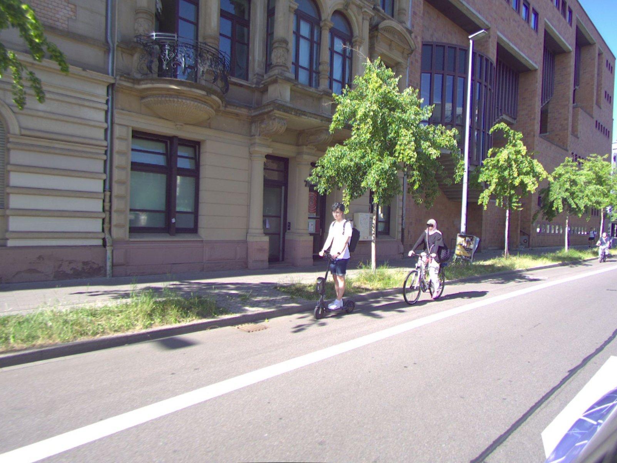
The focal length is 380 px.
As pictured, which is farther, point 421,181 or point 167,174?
point 421,181

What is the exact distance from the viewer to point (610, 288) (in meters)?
11.3

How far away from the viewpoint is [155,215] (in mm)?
9804

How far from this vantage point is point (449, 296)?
930cm

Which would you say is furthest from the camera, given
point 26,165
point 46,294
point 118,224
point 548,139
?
point 548,139

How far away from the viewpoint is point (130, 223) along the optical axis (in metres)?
9.35

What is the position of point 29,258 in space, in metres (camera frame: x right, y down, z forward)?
(-5.83, 0.55, 7.64)

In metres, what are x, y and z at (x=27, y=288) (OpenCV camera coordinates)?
(-5.41, 1.06, 7.03)

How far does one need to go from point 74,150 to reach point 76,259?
235 centimetres

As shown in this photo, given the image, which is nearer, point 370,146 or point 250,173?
point 370,146

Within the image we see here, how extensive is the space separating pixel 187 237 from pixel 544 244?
97.5ft

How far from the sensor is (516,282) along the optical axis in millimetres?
12044

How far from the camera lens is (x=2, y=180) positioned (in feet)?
25.1

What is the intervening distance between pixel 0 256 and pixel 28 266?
0.51m

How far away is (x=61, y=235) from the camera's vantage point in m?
8.08

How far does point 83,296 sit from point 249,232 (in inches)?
206

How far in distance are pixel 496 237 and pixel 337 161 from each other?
20.9 metres

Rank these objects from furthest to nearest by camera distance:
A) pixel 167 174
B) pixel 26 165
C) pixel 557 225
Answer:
1. pixel 557 225
2. pixel 167 174
3. pixel 26 165

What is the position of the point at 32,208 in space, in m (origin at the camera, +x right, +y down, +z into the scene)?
(-5.82, -0.46, 7.71)

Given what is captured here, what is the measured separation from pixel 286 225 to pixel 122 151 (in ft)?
18.9

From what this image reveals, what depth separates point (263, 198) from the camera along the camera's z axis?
11.4 metres

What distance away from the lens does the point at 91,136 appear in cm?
848
